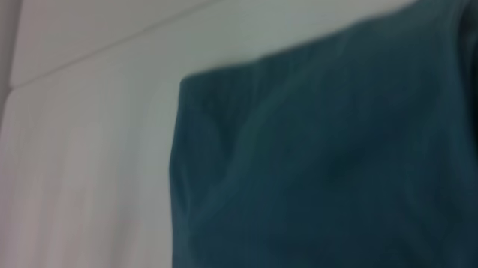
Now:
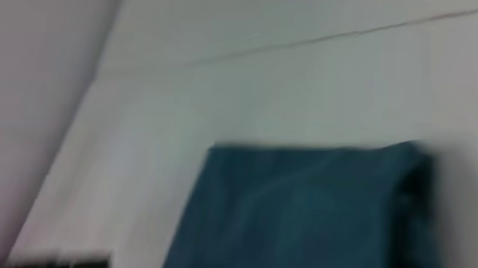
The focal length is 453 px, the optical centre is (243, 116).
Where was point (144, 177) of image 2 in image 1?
[93, 174]
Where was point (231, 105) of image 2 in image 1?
[173, 71]
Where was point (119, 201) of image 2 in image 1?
[72, 206]
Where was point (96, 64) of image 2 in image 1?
[18, 58]
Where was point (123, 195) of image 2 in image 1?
[74, 199]
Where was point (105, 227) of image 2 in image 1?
[62, 237]
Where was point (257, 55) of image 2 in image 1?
[191, 7]
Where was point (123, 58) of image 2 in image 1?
[45, 44]
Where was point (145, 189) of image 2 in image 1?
[96, 187]
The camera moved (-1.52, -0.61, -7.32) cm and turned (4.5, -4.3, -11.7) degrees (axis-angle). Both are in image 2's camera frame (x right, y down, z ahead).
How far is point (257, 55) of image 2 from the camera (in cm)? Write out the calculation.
Same point in image 1: (191, 7)
Lens distortion: small
With the camera's turn undone = (191, 7) rotated by (-4.5, 4.3, 11.7) degrees = (245, 40)
Disparity in y = 40 - 55 = -15 px
Pixels from centre = 40 - 116 = -76 px
Depth = (focal length * move down - pixels from centre * move ahead) / disparity = (453 * (-0.61) - (-76) * (-7.32)) / (-15) = (-276.33 - 556.32) / (-15) = -832.65 / (-15) = 55.5 cm
